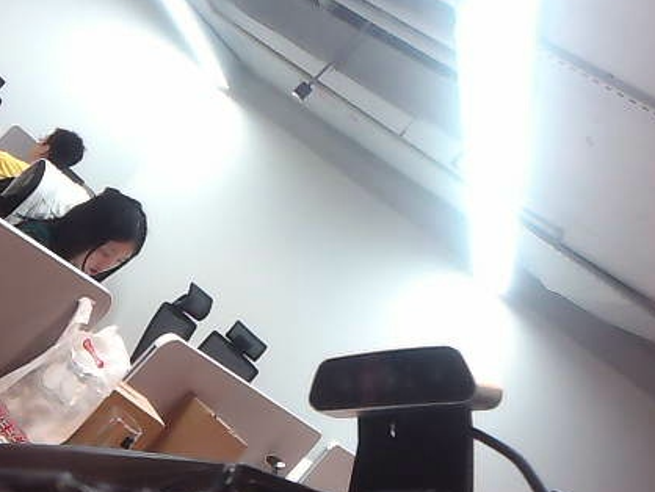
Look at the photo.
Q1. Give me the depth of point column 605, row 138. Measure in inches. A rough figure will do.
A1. roughly 125 in

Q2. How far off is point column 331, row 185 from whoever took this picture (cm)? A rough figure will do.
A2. roughly 564 cm

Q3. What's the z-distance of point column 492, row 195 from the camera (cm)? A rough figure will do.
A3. roughly 424 cm

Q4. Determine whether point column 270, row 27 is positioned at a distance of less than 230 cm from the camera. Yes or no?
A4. no

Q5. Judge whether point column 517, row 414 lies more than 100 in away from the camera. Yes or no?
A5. yes

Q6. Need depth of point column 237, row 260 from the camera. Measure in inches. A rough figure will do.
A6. roughly 213 in

